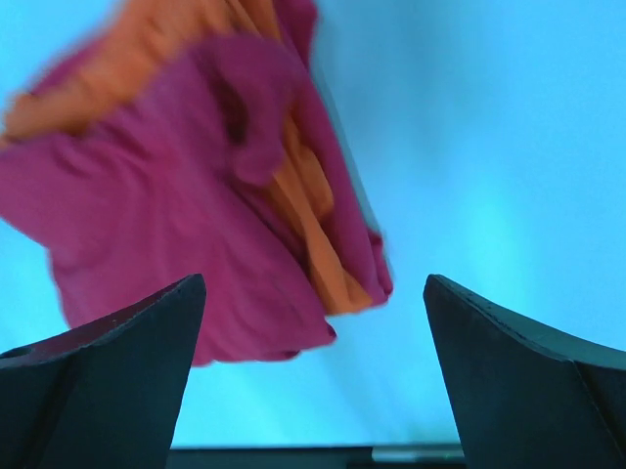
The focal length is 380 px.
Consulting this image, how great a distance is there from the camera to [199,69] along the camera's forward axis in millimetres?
198

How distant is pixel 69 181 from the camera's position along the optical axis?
236 millimetres

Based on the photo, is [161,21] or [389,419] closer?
[161,21]

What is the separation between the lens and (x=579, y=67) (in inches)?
7.04

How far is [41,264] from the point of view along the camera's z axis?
1.324 feet

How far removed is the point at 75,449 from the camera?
7.3 centimetres

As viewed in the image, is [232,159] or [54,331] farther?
[54,331]

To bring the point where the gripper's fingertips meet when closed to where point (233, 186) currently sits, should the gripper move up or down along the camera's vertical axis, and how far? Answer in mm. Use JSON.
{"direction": "up", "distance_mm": 45}

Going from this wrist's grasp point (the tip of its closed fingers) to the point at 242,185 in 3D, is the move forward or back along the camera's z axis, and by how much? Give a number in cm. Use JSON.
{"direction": "forward", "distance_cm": 5.9}

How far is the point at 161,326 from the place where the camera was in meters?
0.108

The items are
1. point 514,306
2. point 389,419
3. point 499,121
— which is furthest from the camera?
point 389,419

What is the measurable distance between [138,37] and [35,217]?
13.3 cm

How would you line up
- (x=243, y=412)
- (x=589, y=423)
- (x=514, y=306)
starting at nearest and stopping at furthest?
(x=589, y=423)
(x=514, y=306)
(x=243, y=412)

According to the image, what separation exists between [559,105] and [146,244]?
0.242 m

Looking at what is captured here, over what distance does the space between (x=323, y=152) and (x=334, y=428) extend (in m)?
0.279

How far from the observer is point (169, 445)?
0.115 m

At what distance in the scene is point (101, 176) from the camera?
23.3 cm

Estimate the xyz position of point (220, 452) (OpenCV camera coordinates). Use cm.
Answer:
(-12.0, 26.7, 46.9)

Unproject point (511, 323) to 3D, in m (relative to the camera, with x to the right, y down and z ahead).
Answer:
(0.047, 0.021, 0.093)

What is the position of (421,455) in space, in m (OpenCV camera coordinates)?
(0.096, 0.202, 0.349)

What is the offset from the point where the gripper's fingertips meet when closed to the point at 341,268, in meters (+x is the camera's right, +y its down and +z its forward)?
(0.015, 0.001, 0.074)

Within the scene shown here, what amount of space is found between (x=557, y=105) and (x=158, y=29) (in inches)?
8.51

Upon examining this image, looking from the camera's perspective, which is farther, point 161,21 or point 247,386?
point 247,386

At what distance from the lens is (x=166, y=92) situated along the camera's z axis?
0.661 feet

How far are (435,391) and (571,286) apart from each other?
13.4cm

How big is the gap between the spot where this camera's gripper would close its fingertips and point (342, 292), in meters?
0.076
